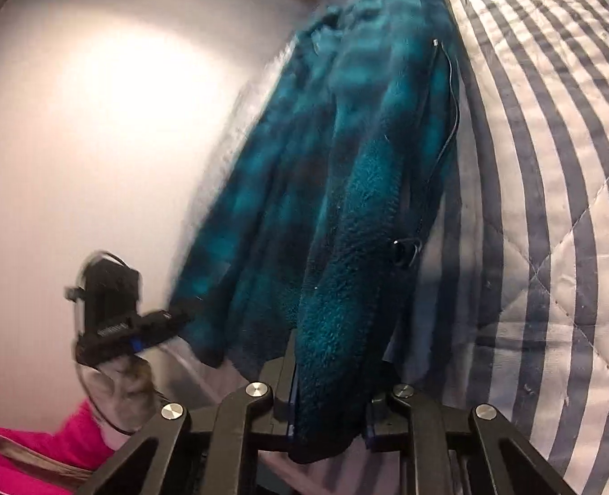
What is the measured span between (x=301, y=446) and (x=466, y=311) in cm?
8.8

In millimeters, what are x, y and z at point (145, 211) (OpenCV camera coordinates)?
(-377, -91, 581)

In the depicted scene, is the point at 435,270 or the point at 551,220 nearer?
the point at 551,220

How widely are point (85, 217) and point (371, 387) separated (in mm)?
708

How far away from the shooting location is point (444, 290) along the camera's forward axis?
118 mm

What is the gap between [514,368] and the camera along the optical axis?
3.13 inches

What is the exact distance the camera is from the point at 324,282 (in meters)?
0.090

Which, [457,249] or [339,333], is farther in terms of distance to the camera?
[457,249]

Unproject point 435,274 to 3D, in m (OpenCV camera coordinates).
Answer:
(0.063, 0.013, 0.124)

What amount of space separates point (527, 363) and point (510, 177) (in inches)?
3.31

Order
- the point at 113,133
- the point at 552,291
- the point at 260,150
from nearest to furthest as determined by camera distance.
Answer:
the point at 552,291 < the point at 260,150 < the point at 113,133

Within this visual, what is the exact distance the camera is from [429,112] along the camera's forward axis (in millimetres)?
109

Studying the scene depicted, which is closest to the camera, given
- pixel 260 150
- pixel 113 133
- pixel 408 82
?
pixel 408 82

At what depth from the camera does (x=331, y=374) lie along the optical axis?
0.079 metres

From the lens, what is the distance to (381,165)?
9.3cm

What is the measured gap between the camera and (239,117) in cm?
60.8

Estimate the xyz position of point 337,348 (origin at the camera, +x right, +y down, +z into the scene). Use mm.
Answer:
(10, 30, 80)

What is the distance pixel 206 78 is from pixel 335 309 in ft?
2.713

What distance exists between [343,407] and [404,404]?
0.064 ft

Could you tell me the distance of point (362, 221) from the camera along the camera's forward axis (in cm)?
8.7

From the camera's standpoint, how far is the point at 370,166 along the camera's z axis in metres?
0.094

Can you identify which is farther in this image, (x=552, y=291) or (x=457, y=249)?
(x=457, y=249)

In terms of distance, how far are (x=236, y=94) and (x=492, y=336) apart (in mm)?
837
